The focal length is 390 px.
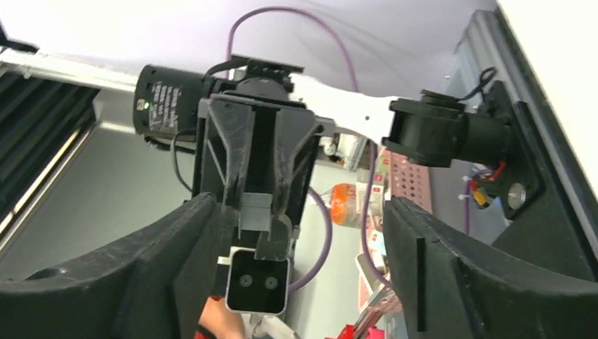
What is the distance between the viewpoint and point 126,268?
7.7cm

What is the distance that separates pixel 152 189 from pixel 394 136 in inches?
138.58

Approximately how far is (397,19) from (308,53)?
0.183 metres

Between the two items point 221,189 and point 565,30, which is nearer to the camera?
point 221,189

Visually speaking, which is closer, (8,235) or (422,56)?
(422,56)

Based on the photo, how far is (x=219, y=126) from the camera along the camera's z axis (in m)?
0.190

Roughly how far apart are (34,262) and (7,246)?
25.8 cm

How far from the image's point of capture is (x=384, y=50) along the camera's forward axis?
2.440 feet

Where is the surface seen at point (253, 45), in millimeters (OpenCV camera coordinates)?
(-90, -247, 773)

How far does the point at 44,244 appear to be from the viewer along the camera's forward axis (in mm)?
3183

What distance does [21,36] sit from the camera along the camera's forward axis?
0.825 m

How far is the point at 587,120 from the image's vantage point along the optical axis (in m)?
0.364

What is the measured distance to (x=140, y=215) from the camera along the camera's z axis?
3487 mm

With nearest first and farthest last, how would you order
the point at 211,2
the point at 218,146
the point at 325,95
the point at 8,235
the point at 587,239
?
the point at 218,146, the point at 587,239, the point at 325,95, the point at 211,2, the point at 8,235

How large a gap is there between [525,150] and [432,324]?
0.423 metres

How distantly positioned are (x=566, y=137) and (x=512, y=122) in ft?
0.298

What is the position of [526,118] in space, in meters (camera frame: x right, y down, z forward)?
(0.274, -0.061, 0.460)

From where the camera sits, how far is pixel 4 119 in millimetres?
3048

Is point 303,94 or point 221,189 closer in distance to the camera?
point 221,189

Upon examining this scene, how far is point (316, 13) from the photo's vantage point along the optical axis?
703mm

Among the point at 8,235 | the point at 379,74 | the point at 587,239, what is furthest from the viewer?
the point at 8,235

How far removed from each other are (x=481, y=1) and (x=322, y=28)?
0.922 ft

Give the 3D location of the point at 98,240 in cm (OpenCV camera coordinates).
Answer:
(-164.0, 58.3, 327.6)
